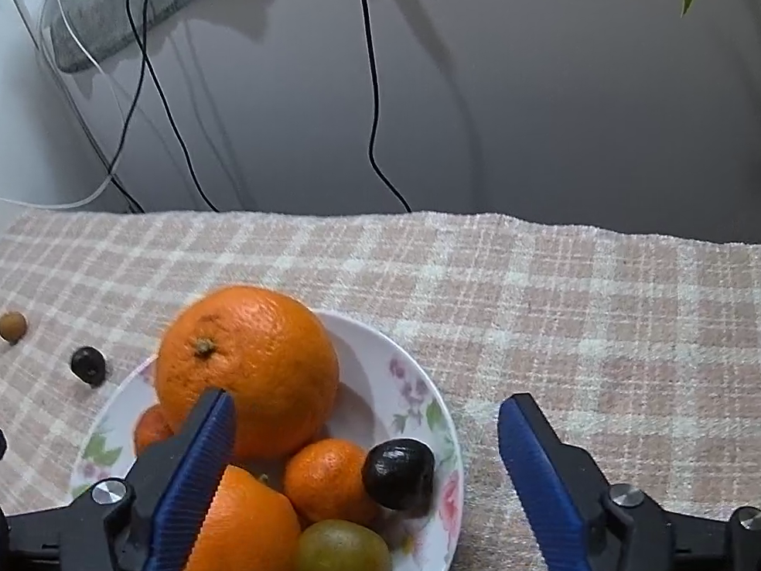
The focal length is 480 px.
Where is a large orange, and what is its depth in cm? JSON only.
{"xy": [257, 344], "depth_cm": 16.2}
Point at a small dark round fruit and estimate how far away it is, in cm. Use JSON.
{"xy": [86, 362], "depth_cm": 25.9}
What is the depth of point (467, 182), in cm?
44.0
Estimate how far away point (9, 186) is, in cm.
49.5
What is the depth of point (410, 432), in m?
0.17
